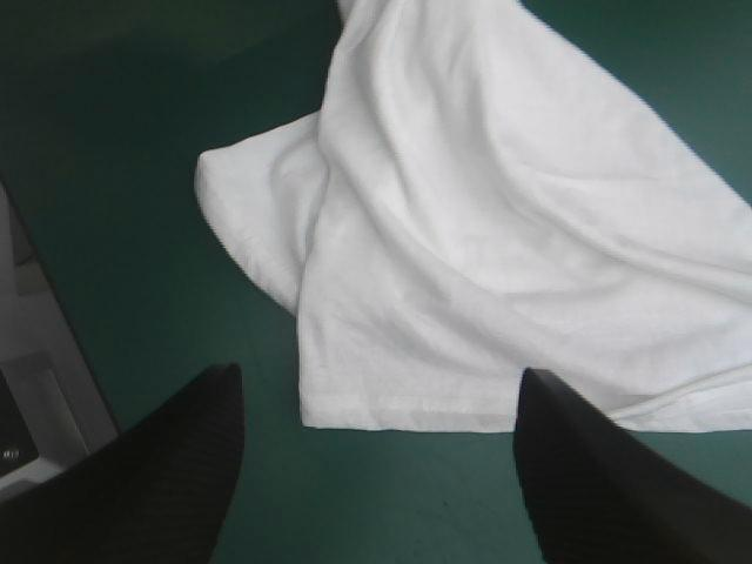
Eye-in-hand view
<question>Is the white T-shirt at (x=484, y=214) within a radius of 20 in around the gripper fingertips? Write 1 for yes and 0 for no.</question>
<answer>1</answer>
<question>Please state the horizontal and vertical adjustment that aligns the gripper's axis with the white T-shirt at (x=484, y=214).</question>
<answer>right 2.5 in, down 1.1 in</answer>
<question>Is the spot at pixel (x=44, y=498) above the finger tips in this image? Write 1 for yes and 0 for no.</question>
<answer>0</answer>
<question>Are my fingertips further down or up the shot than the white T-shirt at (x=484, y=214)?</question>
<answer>down</answer>
